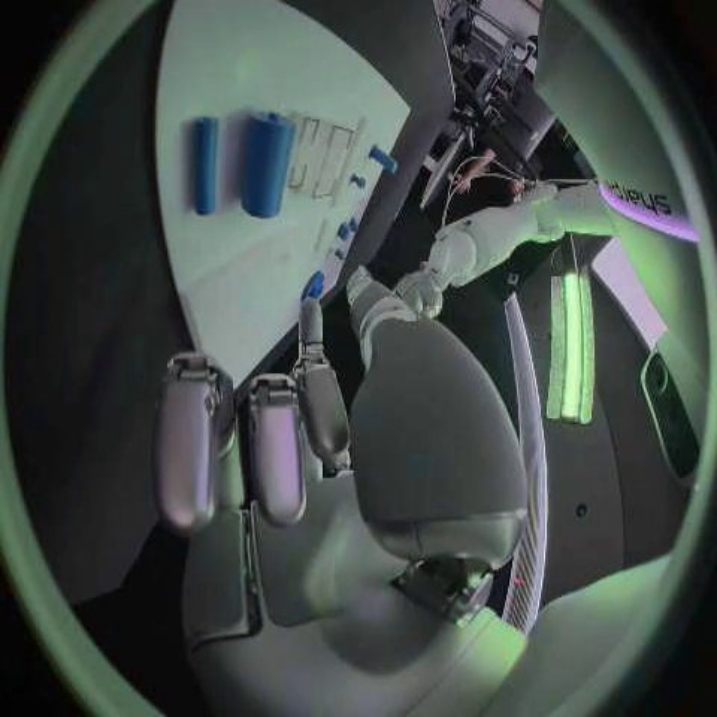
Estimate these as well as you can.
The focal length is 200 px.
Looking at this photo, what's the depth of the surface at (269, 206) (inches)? 5.0 in
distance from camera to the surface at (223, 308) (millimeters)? 188 mm
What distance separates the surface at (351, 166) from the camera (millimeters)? 232 mm
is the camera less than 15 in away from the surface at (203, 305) Yep
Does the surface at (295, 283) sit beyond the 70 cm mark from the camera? Nope
